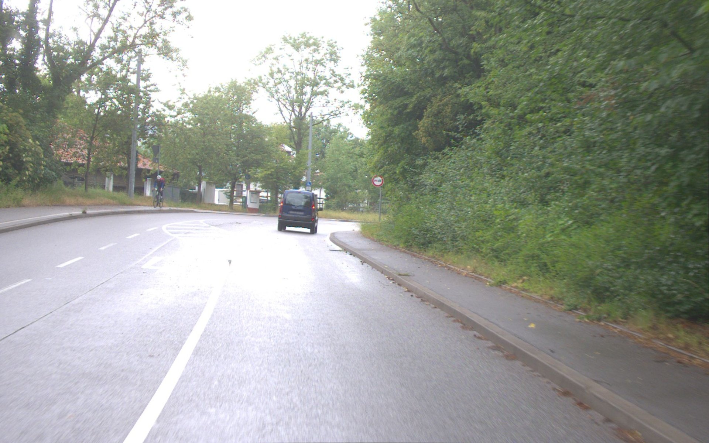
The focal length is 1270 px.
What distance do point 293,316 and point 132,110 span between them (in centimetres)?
5292

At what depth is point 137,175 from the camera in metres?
74.3

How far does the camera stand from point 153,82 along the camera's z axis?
74884 mm

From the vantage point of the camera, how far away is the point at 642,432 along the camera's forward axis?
7963mm

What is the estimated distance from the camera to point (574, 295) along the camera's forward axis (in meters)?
16.6

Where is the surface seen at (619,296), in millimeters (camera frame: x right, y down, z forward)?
(3322, 990, 15745)

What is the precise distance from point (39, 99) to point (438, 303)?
141 feet

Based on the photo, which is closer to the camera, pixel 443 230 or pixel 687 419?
pixel 687 419

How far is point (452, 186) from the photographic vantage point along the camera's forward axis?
35.2m

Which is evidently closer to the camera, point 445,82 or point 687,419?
point 687,419

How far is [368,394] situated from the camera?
9.72 metres

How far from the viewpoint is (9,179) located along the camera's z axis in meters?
47.5

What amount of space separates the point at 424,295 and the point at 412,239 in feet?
55.8

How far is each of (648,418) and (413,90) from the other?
102 feet

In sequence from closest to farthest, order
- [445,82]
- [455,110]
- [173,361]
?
[173,361] → [455,110] → [445,82]

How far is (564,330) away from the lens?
13742 millimetres

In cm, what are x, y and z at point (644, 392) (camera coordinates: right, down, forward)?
(217, 130, 942)

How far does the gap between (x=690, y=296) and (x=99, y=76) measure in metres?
56.1

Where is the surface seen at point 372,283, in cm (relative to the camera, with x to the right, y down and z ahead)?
(36, 114, 2182)

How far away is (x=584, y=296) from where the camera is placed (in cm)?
1618

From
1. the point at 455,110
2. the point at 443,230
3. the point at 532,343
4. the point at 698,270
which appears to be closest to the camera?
the point at 532,343

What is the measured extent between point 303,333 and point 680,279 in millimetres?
4079

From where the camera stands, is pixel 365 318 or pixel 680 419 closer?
pixel 680 419
